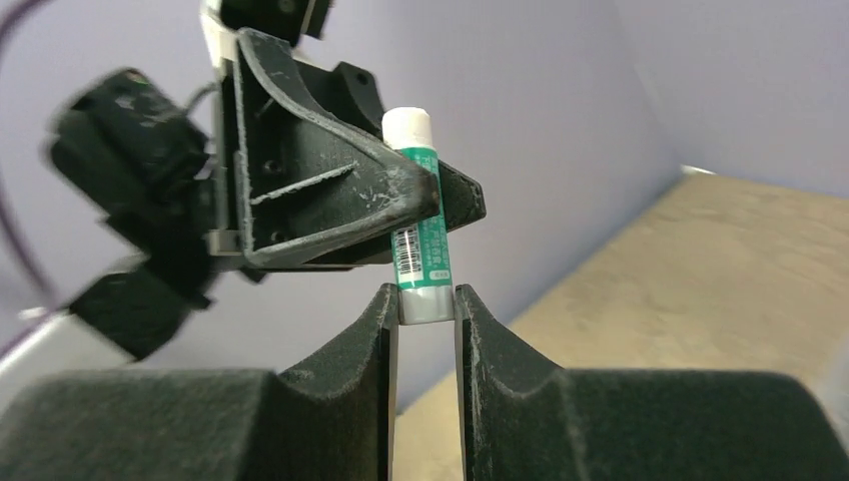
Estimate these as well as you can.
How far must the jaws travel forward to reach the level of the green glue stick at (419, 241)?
1.6 cm
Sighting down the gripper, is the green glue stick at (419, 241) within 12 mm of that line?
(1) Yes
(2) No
2
